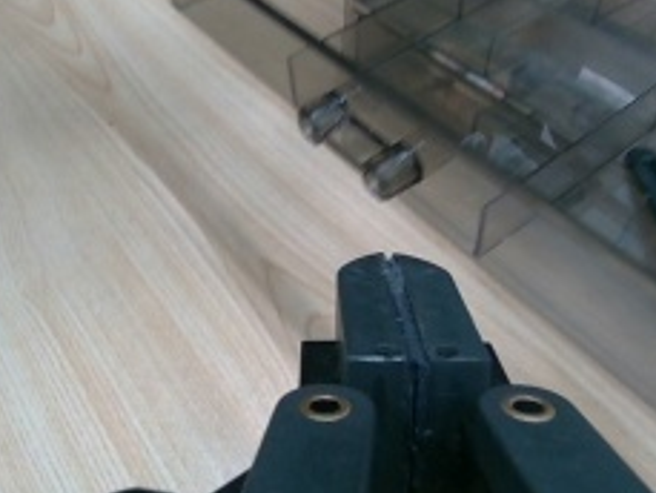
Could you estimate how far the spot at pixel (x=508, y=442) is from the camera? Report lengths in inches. 2.5
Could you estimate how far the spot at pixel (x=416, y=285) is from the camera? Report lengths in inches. 3.8
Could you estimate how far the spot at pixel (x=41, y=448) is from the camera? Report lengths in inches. 7.3
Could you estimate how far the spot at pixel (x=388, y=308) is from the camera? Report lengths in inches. 3.6
